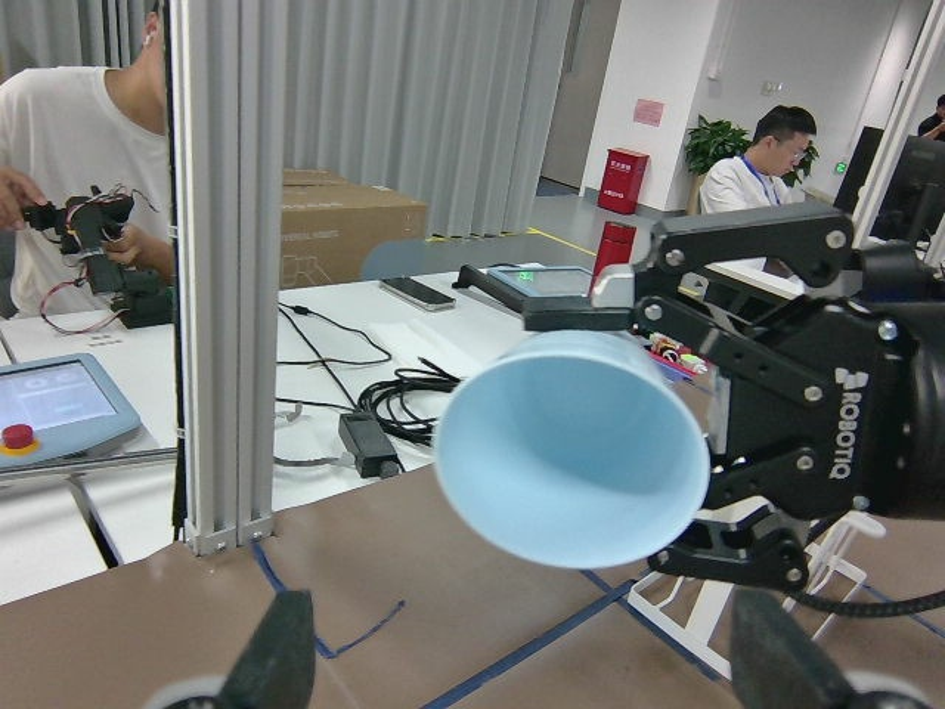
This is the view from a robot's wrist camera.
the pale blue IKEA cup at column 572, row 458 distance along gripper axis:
13 centimetres
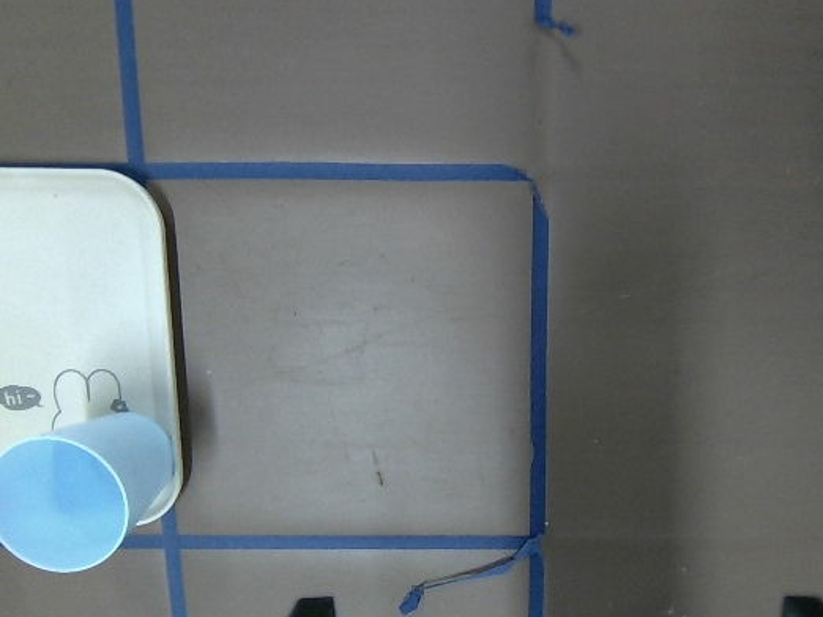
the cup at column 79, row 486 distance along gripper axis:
28 centimetres
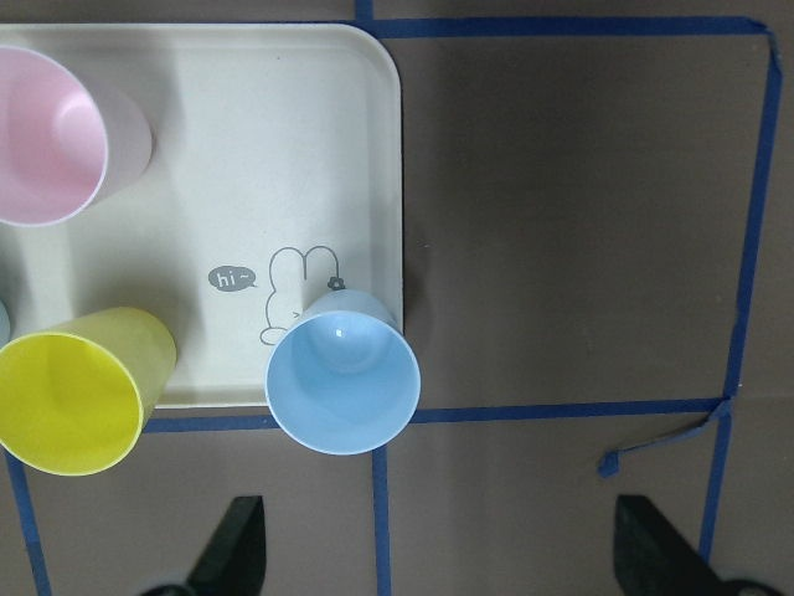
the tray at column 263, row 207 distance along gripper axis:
19 centimetres
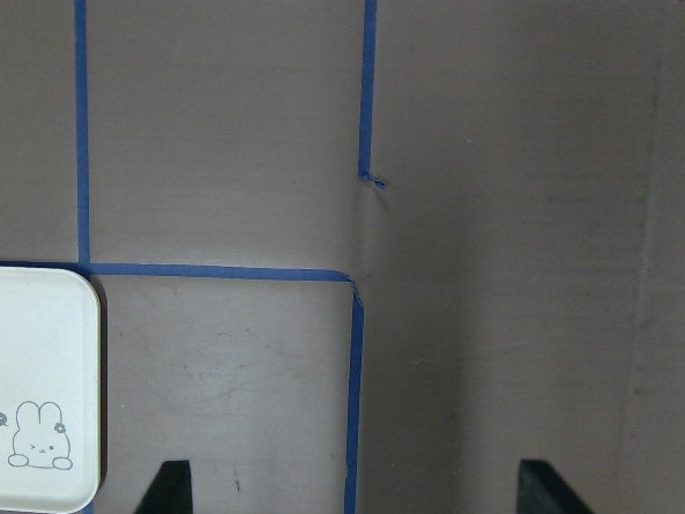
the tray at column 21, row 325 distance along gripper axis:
31 centimetres
